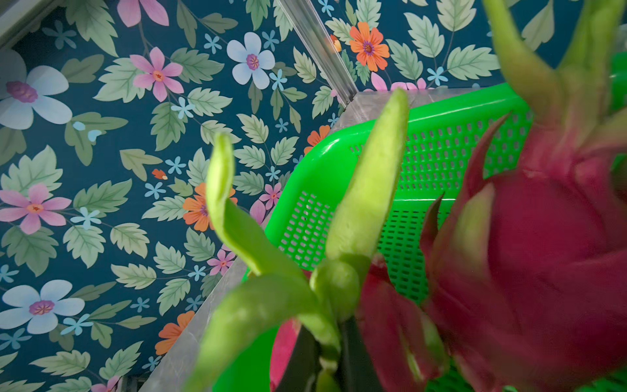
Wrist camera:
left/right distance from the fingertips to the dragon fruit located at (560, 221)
right 9.2 centimeters
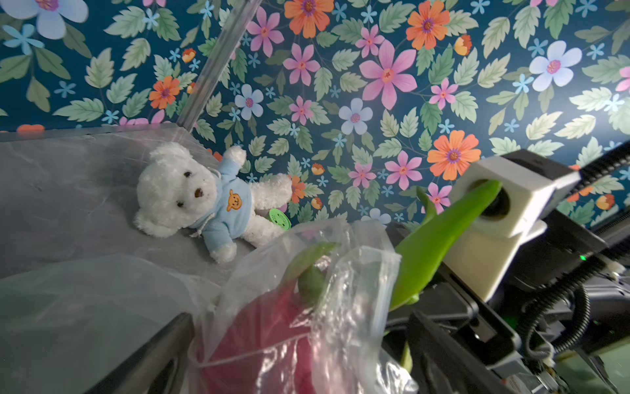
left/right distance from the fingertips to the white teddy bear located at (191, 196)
left 18.0 centimeters
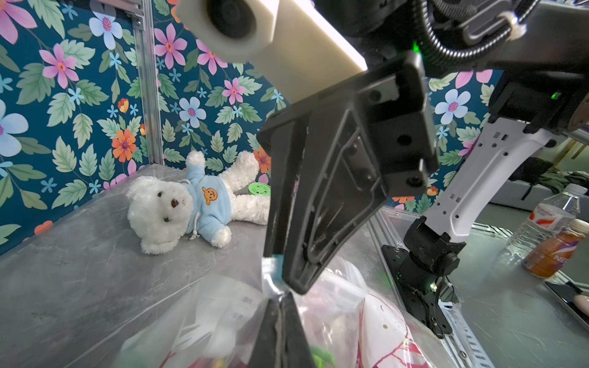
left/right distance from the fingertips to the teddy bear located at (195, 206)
left 18.5 centimeters
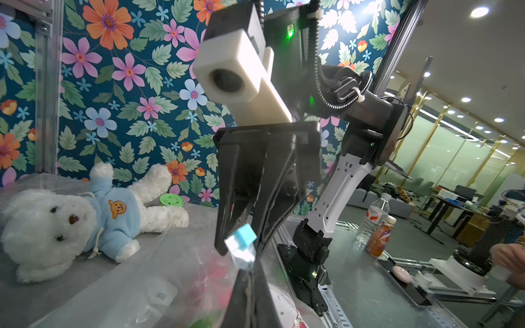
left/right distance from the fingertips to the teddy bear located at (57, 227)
left 33.0 centimeters
